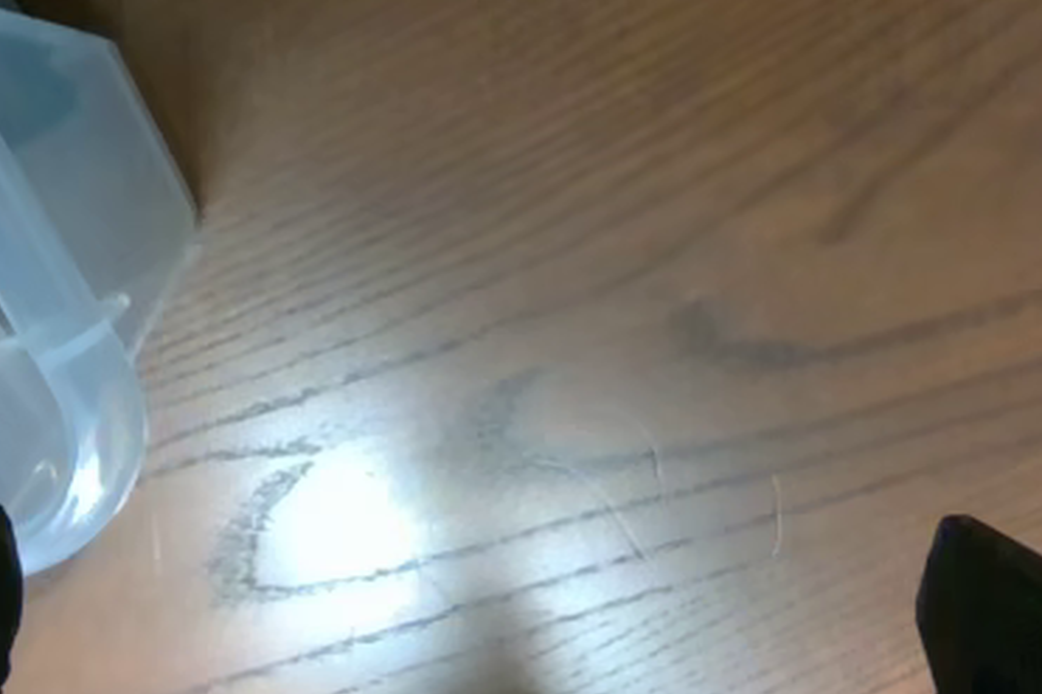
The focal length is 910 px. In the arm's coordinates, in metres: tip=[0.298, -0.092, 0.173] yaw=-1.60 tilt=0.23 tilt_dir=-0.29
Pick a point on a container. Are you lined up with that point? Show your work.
Container: at (12, 439)
Where the gripper would land: (434, 244)
Error right in the picture ≈ -0.132 m
Error up in the picture ≈ -0.062 m
Picture right, in the arm's axes = (cos(yaw), sin(yaw)) = (cos(-1.60), sin(-1.60)) = (-0.029, -1.000)
Picture up, in the arm's axes = (-sin(yaw), cos(yaw)) = (1.000, -0.029)
Move = error right × picture right + error up × picture up = -0.132 × (-0.029, -1.000) + (-0.062) × (1.000, -0.029) = (-0.058, 0.134) m
Goal = tip + move = (0.298, -0.092) + (-0.058, 0.134) = (0.240, 0.042) m
Length of the move = √((-0.058)² + 0.134²) = 0.146 m
Lined up (within 0.02 m)? 0.146 ≥ 0.02, so no
